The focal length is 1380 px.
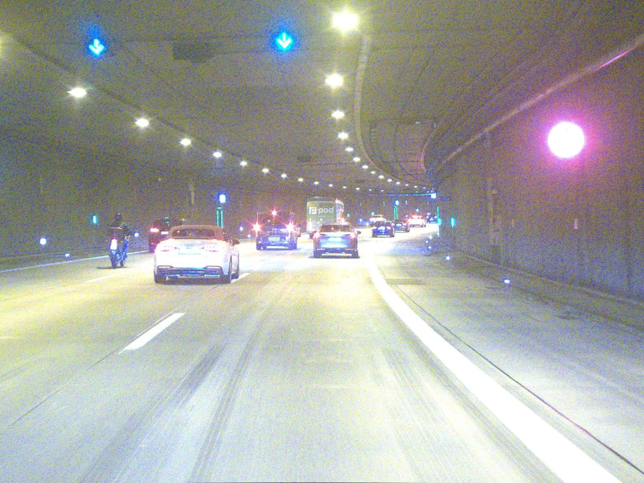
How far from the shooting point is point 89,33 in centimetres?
2591

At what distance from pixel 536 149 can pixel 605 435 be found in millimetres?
25400

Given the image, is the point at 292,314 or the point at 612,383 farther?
the point at 292,314

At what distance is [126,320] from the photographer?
19.9 meters

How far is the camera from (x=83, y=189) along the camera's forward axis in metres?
57.3

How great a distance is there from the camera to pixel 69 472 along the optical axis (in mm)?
8189

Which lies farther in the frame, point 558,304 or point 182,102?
point 182,102

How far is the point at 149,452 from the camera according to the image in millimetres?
8942

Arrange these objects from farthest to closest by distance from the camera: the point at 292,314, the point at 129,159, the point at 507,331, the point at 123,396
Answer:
the point at 129,159
the point at 292,314
the point at 507,331
the point at 123,396

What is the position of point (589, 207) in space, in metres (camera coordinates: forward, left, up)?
(27.28, -5.28, 0.68)

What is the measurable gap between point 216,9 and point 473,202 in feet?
107

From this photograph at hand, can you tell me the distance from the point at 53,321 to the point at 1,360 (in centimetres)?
535

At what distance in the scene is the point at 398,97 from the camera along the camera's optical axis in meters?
41.6

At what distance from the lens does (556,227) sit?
31671 millimetres

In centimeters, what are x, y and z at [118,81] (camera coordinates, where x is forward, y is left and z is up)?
(3458, 510, 400)

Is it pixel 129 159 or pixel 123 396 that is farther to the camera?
pixel 129 159

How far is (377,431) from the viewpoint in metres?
10.1

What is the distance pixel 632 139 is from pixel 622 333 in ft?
17.6

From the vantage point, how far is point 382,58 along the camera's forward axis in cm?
3141

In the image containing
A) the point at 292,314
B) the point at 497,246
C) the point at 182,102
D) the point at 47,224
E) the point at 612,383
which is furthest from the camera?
the point at 47,224

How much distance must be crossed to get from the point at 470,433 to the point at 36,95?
29.3 meters

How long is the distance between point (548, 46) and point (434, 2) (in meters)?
6.44

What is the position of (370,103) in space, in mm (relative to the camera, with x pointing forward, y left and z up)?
(41952, -1478, 4176)
